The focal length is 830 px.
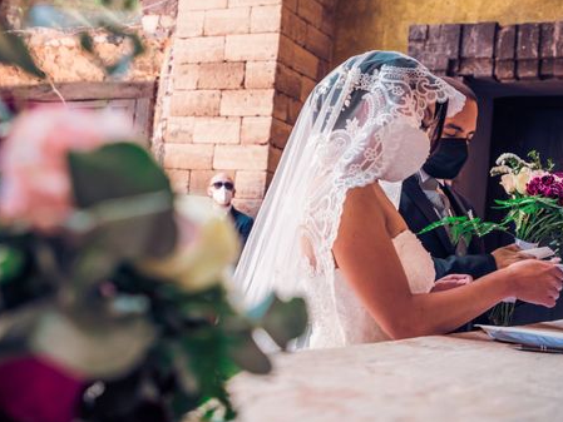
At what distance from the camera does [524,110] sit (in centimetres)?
658

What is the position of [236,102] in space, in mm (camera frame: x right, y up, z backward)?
(-321, 772, -5916)

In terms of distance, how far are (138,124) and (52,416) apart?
6.54 metres

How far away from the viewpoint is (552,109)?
6.52 meters

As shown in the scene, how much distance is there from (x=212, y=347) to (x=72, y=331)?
0.40 feet

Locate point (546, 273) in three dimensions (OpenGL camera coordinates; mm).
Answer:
(695, -166, -2232)

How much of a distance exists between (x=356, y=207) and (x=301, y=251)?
277 mm

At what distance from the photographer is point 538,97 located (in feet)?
21.3

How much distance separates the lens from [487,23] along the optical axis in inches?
233

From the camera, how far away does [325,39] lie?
6.45m

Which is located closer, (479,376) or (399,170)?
(479,376)

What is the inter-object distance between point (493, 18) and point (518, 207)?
360 centimetres

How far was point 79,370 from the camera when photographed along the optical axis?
1.33 feet

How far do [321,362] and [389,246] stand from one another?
0.97 m

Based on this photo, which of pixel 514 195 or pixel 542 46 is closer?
pixel 514 195

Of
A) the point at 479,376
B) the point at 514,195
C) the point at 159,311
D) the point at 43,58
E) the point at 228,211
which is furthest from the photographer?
the point at 43,58

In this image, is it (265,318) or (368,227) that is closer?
(265,318)

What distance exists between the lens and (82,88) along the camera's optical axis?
7185 millimetres

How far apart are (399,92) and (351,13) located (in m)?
4.41

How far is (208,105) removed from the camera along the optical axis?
6018 millimetres

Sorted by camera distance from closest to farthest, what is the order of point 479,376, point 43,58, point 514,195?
point 479,376 < point 514,195 < point 43,58

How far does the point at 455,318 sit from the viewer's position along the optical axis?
215 cm

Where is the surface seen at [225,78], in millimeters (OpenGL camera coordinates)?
(-405, 951, -5984)
